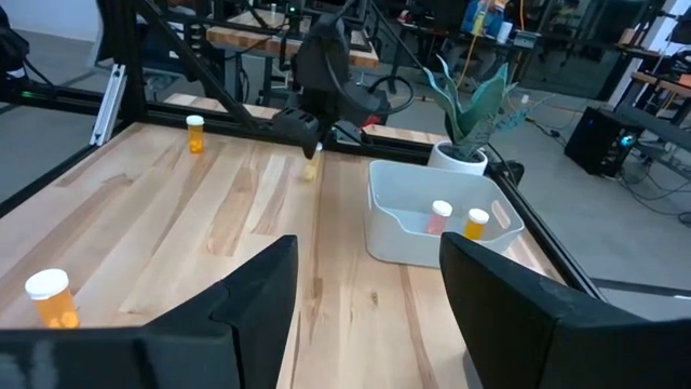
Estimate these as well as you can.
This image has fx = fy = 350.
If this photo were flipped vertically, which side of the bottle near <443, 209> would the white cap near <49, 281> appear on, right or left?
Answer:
Left
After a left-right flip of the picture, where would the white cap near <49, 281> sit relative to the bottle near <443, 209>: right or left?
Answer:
Right
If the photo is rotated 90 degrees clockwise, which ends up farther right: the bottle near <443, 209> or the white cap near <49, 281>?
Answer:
The bottle
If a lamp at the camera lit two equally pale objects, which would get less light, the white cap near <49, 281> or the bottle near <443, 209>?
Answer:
The bottle
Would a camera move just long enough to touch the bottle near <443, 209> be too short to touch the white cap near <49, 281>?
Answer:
No
